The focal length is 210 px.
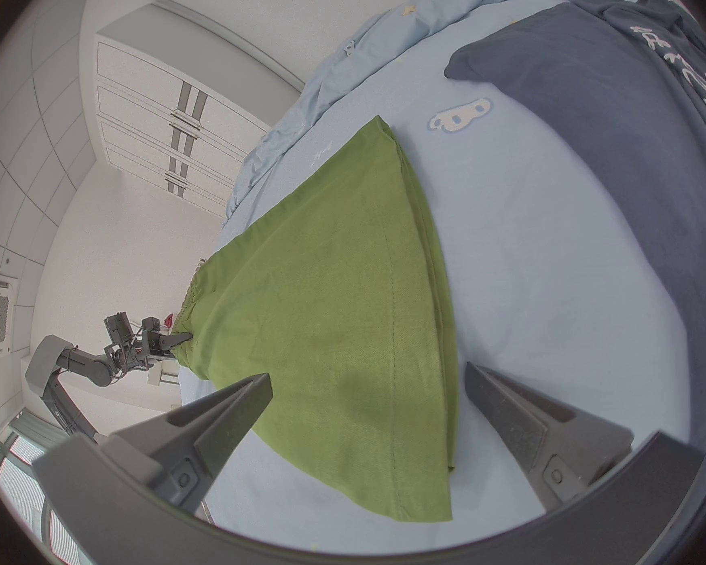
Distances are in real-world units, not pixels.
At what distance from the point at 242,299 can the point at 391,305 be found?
16.8 centimetres

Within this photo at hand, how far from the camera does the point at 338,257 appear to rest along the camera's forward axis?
0.456ft

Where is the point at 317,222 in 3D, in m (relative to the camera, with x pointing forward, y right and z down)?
(0.165, -0.029, -0.049)

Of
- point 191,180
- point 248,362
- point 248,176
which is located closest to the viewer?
point 248,362

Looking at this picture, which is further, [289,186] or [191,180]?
[191,180]

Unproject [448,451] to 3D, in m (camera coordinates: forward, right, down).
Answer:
(0.066, 0.037, 0.068)

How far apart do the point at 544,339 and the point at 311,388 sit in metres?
0.115

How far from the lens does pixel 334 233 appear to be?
0.489ft

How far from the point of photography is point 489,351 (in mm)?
72

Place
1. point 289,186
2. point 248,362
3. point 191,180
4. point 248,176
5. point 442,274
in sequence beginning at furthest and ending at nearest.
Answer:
1. point 191,180
2. point 248,176
3. point 289,186
4. point 248,362
5. point 442,274

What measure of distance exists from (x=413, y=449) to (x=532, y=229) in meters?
0.104

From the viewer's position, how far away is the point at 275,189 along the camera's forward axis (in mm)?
428

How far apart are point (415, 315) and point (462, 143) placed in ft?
0.385

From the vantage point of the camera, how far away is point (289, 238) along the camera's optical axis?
17.8 cm

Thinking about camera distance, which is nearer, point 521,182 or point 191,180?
point 521,182

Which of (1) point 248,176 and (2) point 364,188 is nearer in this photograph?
(2) point 364,188

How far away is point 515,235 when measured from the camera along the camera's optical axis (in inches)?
3.03

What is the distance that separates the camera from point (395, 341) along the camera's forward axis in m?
0.092

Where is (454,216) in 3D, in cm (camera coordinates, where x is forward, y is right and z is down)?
(10.3, 5.5, -3.6)

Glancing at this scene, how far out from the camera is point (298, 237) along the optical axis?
0.567ft

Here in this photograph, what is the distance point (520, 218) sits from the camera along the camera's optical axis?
0.077 m

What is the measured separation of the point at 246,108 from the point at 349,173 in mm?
1303

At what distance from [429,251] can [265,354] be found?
14.0 cm
